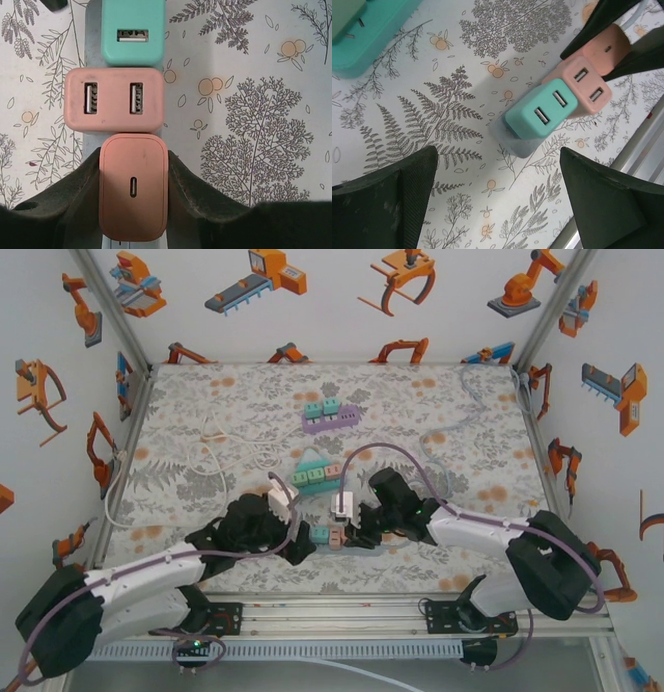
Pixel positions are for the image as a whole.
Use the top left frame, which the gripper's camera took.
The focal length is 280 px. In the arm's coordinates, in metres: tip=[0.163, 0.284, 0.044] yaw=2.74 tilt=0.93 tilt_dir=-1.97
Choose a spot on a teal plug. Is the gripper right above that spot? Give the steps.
Teal plug: at (135, 16)
Going straight down, the gripper lands at: (134, 155)
Offset right in the image ≈ 0.000 m
Offset up in the image ≈ 0.058 m
Image right, in the arm's axes = (cos(yaw), sin(yaw)) = (cos(2.74), sin(2.74)) = (-0.920, 0.391)
Image up, in the arm's axes = (-sin(yaw), cos(yaw)) = (-0.391, -0.920)
Move = offset right × image right + offset up × image up = 0.000 × (-0.920, 0.391) + 0.058 × (-0.391, -0.920) = (-0.023, -0.053) m
Target = tip + move = (0.163, 0.284) + (-0.023, -0.053) = (0.140, 0.231) m
Length of the move = √((-0.023)² + (-0.053)²) = 0.058 m
Lined up (within 0.02 m)? 0.058 ≥ 0.02, so no
